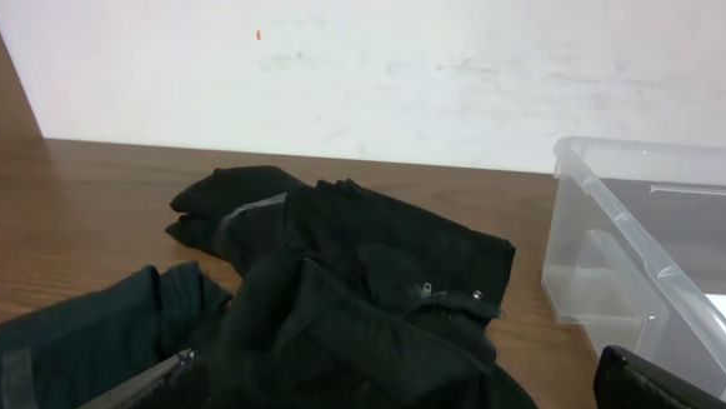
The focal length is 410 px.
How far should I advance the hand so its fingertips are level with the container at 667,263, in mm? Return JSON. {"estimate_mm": 94}
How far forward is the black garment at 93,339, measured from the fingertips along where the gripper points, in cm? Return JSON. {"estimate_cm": 12.2}
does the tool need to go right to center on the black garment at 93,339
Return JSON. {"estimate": false}
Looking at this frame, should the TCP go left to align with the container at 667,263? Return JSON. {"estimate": false}
